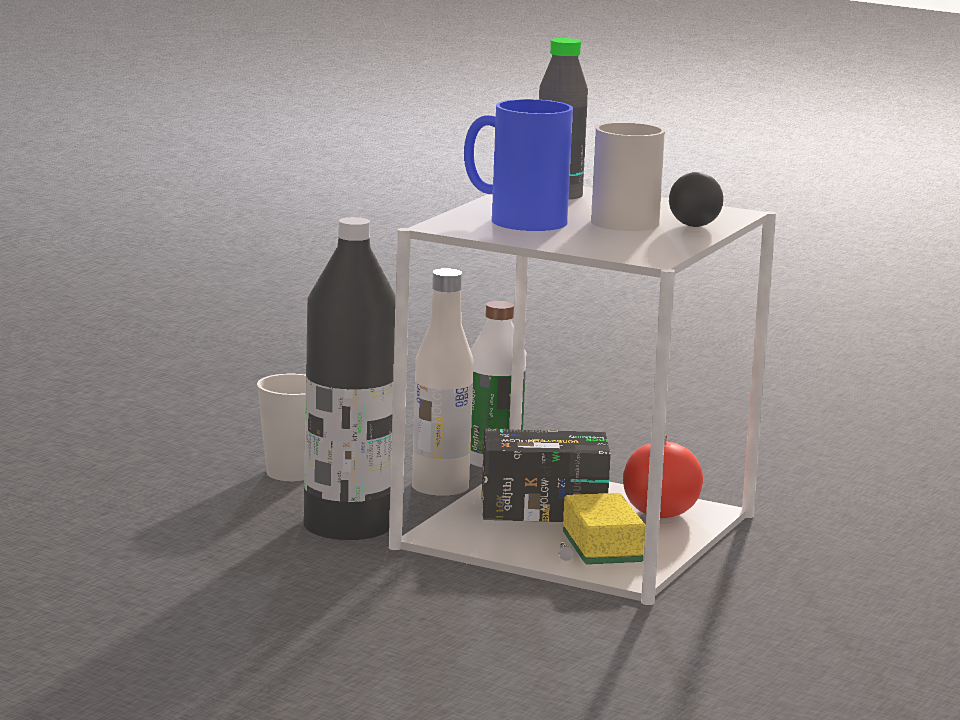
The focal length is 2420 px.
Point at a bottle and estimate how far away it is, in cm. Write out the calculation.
Location: (349, 392)
Edges: (346, 539), (353, 217)
Apparent span = sqrt((353 - 346)^2 + (539 - 217)^2) = 322 px
Actual span ≈ 31.7 cm
Distance = focal length * actual span / apparent span = 2420 * 31.7 / 322 = 238.2 cm
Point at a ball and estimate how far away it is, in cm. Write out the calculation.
Location: (696, 199)
Edges: (696, 172), (696, 226)
Apparent span = 226 - 172 = 54 px
Actual span ≈ 5.1 cm
Distance = focal length * actual span / apparent span = 2420 * 5.1 / 54 = 228.6 cm
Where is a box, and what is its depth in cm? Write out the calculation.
Location: (540, 472)
Edges: (482, 474), (608, 477)
Apparent span = sqrt((608 - 482)^2 + (477 - 474)^2) = 126 px
Actual span ≈ 12.5 cm
Distance = focal length * actual span / apparent span = 2420 * 12.5 / 126 = 240.1 cm
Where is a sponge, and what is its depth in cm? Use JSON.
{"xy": [603, 528], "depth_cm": 230.7}
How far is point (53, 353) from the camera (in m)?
2.94
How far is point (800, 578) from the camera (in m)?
2.32
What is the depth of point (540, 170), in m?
2.26
